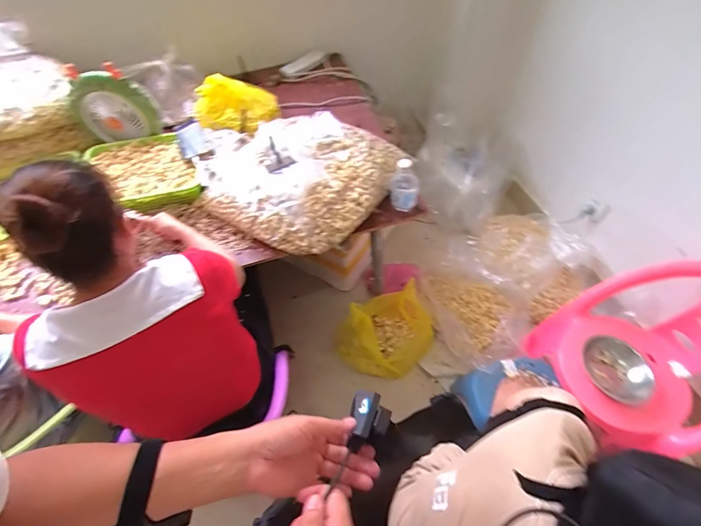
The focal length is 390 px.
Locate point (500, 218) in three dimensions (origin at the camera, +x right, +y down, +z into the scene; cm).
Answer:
(57.8, -17.3, 149.0)

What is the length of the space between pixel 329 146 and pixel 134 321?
626mm

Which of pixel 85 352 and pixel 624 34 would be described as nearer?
pixel 85 352

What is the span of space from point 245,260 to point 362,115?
64.4cm

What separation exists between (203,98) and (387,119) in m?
0.707

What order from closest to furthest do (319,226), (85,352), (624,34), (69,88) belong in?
(85,352)
(319,226)
(69,88)
(624,34)

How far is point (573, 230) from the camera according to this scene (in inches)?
51.54

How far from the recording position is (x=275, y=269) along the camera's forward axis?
148.9 centimetres

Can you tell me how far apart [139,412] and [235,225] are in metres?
0.478

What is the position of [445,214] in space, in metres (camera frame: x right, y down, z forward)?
(0.381, -0.194, 1.546)

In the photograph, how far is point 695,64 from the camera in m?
1.138

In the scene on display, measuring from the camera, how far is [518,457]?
52.5 cm

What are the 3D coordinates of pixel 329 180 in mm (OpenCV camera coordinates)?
(-54, -214, 1002)

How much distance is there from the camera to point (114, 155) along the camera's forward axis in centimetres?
104.4

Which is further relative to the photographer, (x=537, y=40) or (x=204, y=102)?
(x=537, y=40)

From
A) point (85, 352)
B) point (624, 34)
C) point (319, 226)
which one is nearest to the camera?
point (85, 352)

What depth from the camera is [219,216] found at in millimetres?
1014

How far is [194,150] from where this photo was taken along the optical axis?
3.690ft

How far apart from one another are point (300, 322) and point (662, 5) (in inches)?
61.72

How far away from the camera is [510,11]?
1309 mm

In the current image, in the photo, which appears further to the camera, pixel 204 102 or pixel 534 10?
pixel 534 10

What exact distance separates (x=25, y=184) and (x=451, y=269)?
1.176 metres

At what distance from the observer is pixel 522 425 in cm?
57.7
